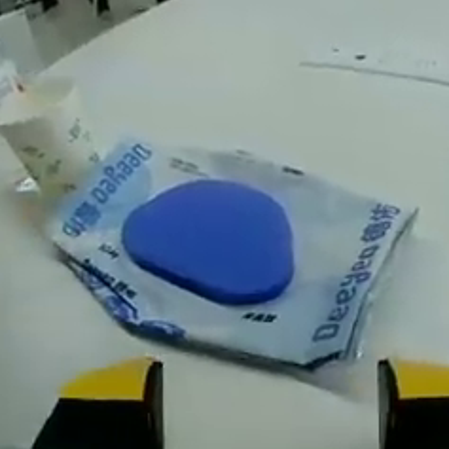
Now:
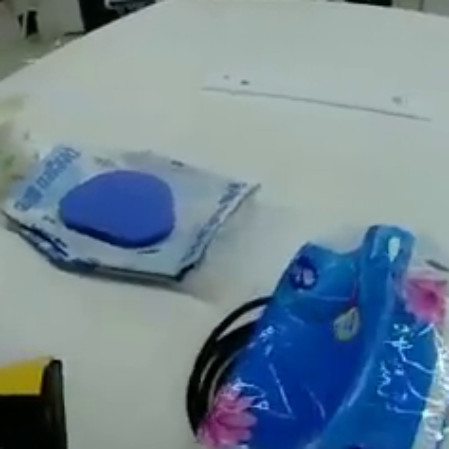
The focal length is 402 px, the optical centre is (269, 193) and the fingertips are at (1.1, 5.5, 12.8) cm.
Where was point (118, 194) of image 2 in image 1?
[206, 217]
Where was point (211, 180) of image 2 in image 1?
[342, 199]
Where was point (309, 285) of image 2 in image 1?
out of view
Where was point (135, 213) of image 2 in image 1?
[234, 249]
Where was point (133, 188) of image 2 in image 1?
[228, 209]
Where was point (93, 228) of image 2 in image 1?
[173, 270]
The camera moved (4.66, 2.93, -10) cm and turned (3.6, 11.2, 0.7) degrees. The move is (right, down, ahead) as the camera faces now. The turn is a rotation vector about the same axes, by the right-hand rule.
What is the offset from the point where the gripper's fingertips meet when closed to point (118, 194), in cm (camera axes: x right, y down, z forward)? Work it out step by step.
In image 1: (206, 217)
Lens distortion: small
Without the rotation = (206, 217) rotated by (-3.6, -11.2, -0.7) degrees = (122, 246)
Parallax in y = 246 - 194 = 52 px
Pixels from centre = 246 - 193 = 53 px
Depth = (focal length * move down - pixels from centre * move ahead) / parallax = (402 * 2.93 - 53 * (-10)) / 52 = (1177.86 - (-530)) / 52 = 1707.86 / 52 = 32.8 cm
Right of the camera ~ -13.0 cm
Down from the camera ~ 0.0 cm
Offset = (right, down, depth) - fingertips = (-13.0, 0.0, 32.8) - (1.1, 5.5, 12.8) = (-14.1, -5.5, 20.0) cm
Is that point where the fingertips would close? no
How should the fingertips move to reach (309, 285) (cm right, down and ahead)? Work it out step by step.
In image 1: out of view, so can't triangulate
Depth by eye ~ 20.9 cm
Right of the camera ~ 2.2 cm
Down from the camera ~ 4.9 cm
Offset = (right, down, depth) - fingertips = (2.2, 4.9, 20.9) - (1.1, 5.5, 12.8) = (1.1, -0.6, 8.1) cm
Is that point where the fingertips would close? no
